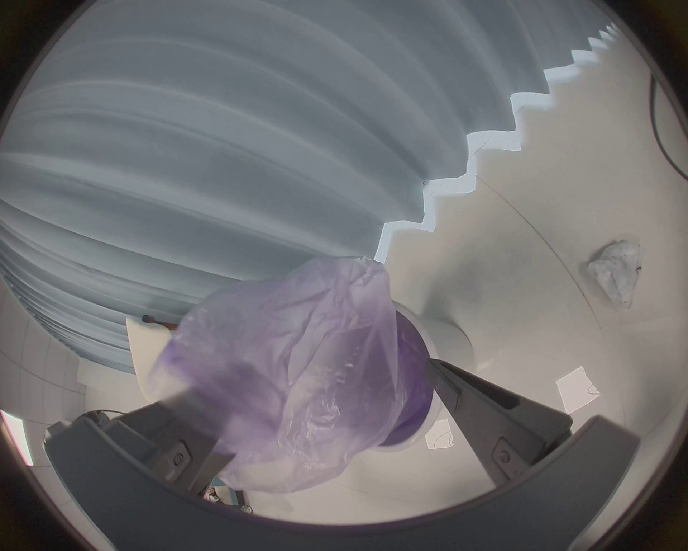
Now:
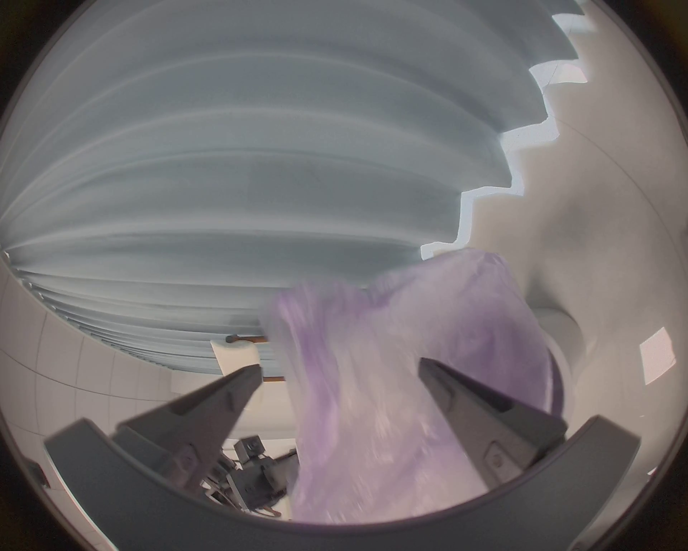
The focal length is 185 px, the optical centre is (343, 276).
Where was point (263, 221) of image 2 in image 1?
[208, 203]
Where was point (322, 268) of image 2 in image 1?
[249, 263]
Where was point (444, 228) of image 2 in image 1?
[362, 247]
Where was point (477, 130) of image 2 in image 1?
[400, 172]
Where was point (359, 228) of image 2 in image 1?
[289, 231]
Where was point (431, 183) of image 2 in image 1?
[358, 209]
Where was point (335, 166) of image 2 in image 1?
[281, 175]
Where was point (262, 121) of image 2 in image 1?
[235, 121]
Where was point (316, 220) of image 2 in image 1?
[253, 215]
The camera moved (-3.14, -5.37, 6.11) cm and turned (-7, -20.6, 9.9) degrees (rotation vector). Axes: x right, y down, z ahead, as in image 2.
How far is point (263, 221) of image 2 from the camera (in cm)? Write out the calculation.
Same point in image 1: (208, 203)
Lens distortion: too large to triangulate
Depth by eye ≈ 34.5 cm
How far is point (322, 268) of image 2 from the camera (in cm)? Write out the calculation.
Same point in image 1: (249, 263)
Lens distortion: small
Without the rotation = (249, 263) rotated by (7, 20.6, -9.9) degrees = (319, 252)
Shift in y = 252 - 268 = -16 px
Pixels from centre = 252 - 276 = -24 px
Depth = (focal length · move down - pixels from centre · move ahead) / shift = (185 · (-5.37) - (-24) · 6.11) / (-16) = (-993.45 - (-146.64)) / (-16) = -846.81 / (-16) = 52.9 cm
